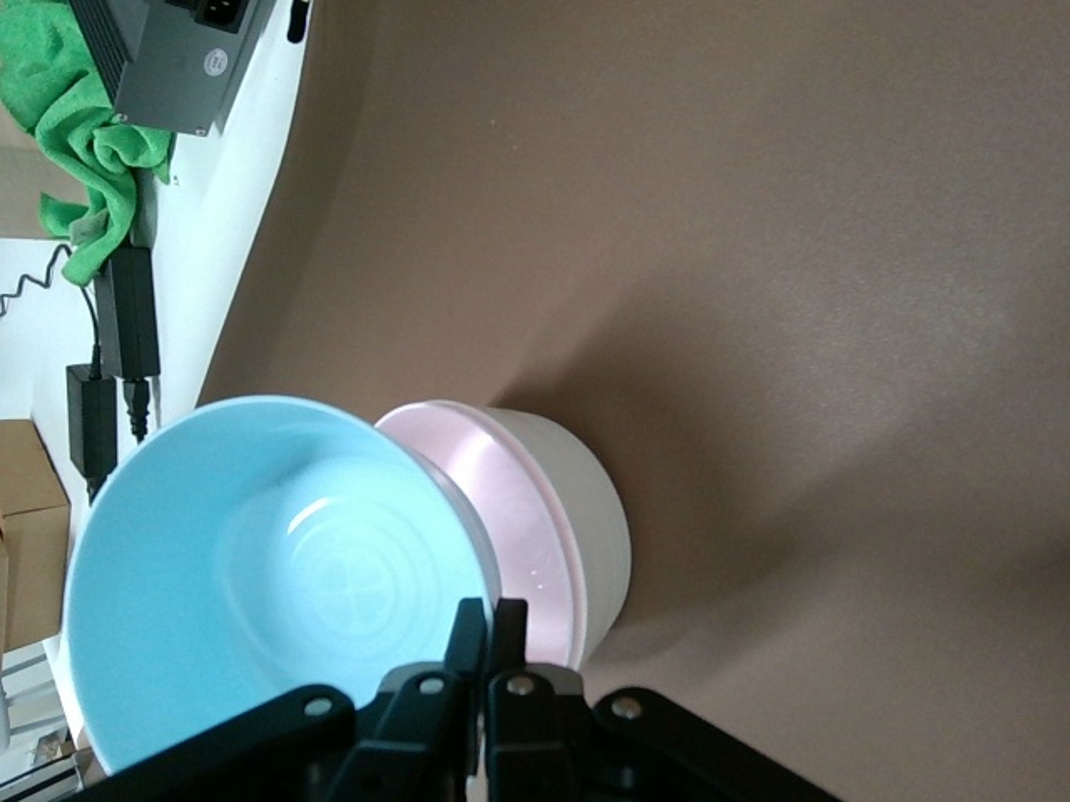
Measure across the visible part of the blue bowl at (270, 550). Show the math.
Actual size ~ 11.0 cm
Edges: (65, 614), (468, 505)
Apparent size = sqrt((468 - 65)**2 + (614 - 505)**2) = 417 px
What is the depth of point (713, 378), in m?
0.212
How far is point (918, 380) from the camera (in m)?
0.173
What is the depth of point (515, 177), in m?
0.256
